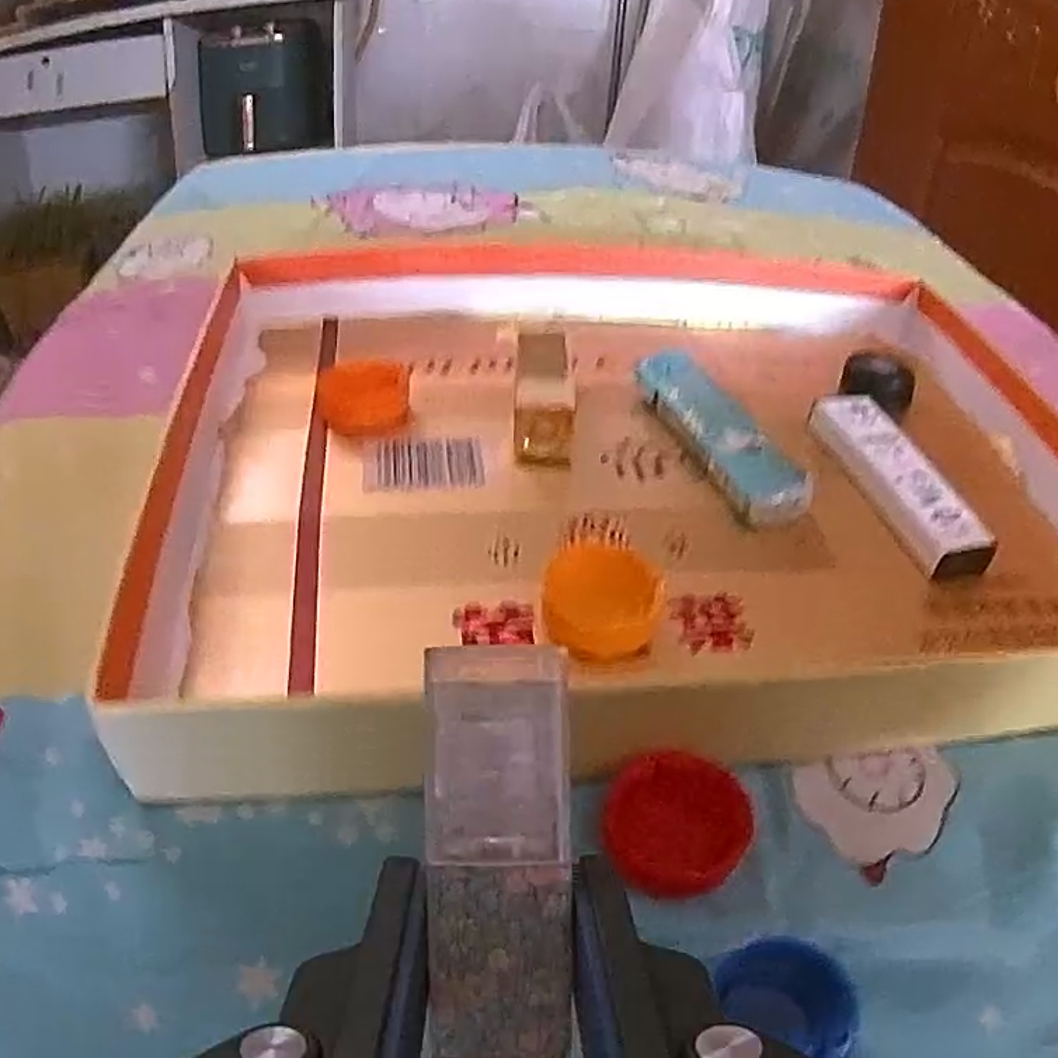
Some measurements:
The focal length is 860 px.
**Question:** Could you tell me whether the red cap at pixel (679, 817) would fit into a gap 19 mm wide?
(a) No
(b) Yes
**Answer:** (a) No

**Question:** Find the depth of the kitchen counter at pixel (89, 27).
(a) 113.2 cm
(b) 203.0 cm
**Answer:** (a) 113.2 cm

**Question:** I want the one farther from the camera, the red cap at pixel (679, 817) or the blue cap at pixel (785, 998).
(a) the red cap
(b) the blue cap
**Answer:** (a) the red cap

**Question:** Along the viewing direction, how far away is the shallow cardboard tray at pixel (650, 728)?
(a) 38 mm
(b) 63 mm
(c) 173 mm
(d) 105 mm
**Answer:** (c) 173 mm

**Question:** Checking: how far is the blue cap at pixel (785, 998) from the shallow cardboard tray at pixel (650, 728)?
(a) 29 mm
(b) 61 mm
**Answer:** (b) 61 mm

